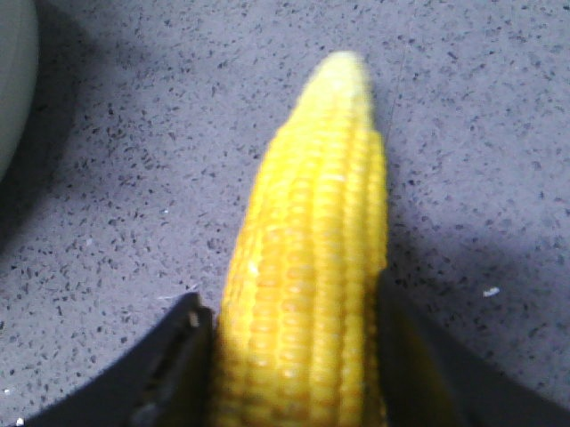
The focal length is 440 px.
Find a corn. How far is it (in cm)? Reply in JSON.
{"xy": [296, 364], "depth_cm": 10.2}
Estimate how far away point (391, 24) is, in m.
0.189
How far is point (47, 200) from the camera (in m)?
0.182
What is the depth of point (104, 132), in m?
0.190
